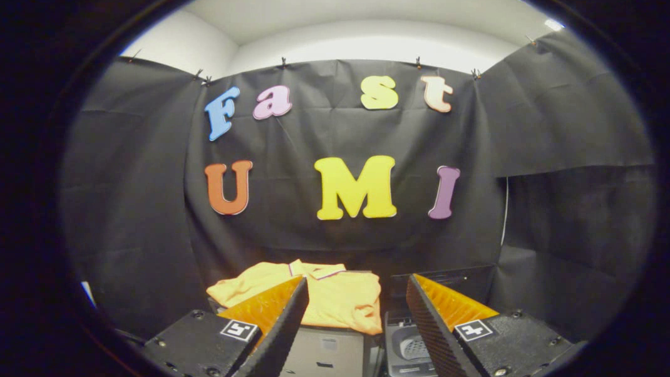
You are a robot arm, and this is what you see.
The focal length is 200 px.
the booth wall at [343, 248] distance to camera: 37.1 inches.
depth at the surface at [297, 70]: 35.0 inches.
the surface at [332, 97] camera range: 34.9 inches.
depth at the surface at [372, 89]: 34.2 inches.
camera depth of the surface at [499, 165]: 28.8 inches.
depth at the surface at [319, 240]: 37.4 inches.
